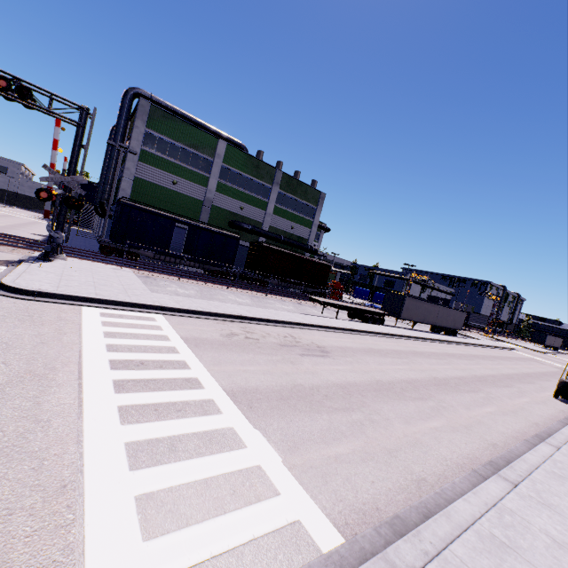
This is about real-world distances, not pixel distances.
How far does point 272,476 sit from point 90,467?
8.41 feet

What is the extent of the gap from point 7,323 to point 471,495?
1101 centimetres

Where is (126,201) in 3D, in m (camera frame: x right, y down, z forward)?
(-12.85, -6.70, 23.17)

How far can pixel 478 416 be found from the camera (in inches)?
381

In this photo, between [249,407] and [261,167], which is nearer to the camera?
[249,407]

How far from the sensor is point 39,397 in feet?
16.1

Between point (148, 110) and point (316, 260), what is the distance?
23591 mm

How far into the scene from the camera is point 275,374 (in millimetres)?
8734

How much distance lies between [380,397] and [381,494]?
15.3 feet

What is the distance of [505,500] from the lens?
16.3ft

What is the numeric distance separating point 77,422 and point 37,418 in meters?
0.55

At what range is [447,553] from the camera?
3.57 metres

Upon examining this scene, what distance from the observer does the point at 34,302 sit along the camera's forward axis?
9.51 metres

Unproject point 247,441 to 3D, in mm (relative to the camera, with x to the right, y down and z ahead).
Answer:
(-669, 2862, 5160)

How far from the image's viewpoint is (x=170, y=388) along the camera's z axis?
631 centimetres

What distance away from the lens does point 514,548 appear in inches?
155

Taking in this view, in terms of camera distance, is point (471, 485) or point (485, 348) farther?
point (485, 348)

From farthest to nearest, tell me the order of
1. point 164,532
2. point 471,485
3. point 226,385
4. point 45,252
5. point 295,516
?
point 45,252
point 226,385
point 471,485
point 295,516
point 164,532

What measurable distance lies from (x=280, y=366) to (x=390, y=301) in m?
26.0

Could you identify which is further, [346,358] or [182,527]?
[346,358]

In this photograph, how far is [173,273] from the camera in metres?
24.9

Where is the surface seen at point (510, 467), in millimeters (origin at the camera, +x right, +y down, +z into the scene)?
(4906, 3965, 6145)

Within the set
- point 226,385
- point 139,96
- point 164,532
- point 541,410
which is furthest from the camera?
point 139,96
